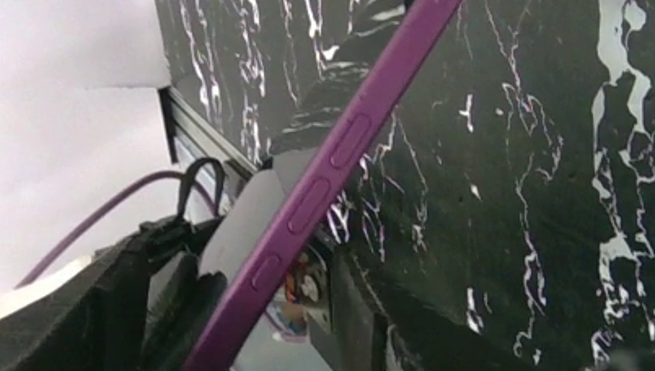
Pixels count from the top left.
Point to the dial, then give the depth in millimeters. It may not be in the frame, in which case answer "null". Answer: null
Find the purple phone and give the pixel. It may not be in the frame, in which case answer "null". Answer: (396, 54)
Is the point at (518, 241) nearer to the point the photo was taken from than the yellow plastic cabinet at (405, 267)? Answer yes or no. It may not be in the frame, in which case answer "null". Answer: null
